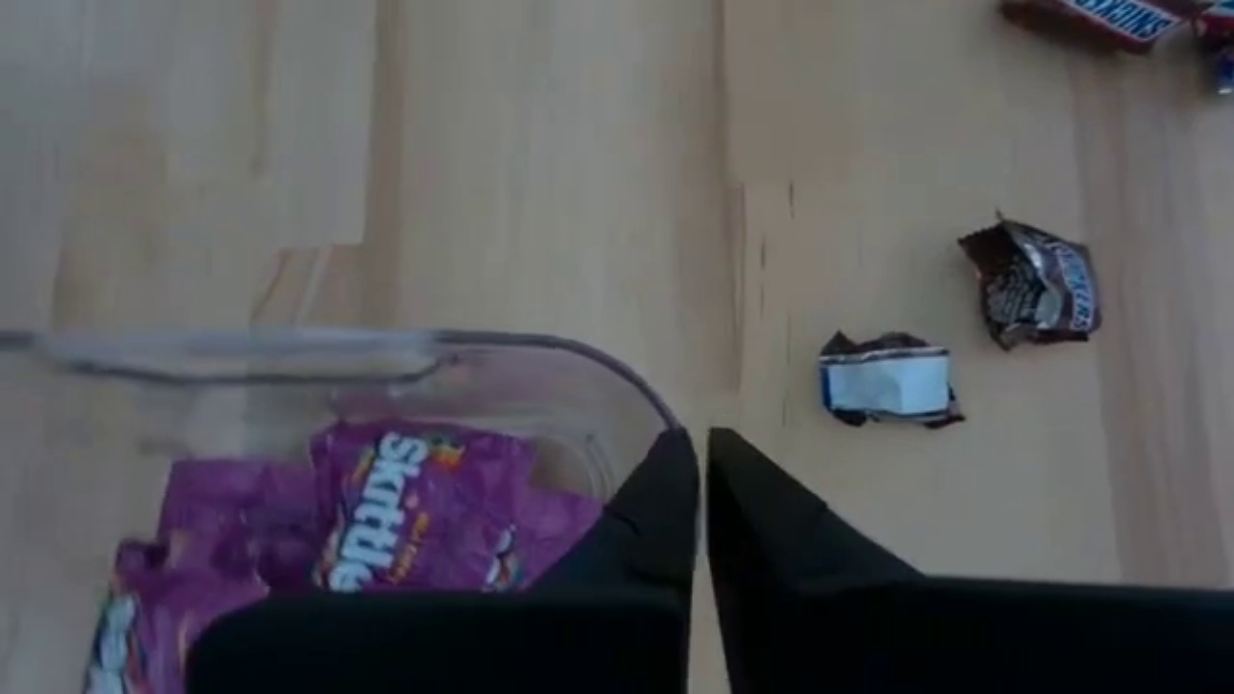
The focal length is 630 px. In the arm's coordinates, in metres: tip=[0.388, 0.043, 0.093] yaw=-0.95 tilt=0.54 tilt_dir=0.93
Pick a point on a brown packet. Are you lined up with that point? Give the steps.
Brown packet: pixel (1034, 268)
Spot straight below the gripper: (710, 454)
Error right in the image ≈ 0.094 m
Error up in the image ≈ 0.052 m
Image right, in the arm's axes = (cos(yaw), sin(yaw)) = (cos(-0.95), sin(-0.95)) = (0.582, -0.813)
Image up, in the arm's axes = (-sin(yaw), cos(yaw)) = (0.813, 0.582)
Move = error right · image right + error up · image up = 0.094 · (0.582, -0.813) + 0.052 · (0.813, 0.582) = (0.097, -0.046) m
Goal = tip + move = (0.388, 0.043) + (0.097, -0.046) = (0.485, -0.003) m
Distance to move = √(0.097² + (-0.046)²) = 0.107 m
Lined up (within 0.02 m)? 0.107 ≥ 0.02, so no
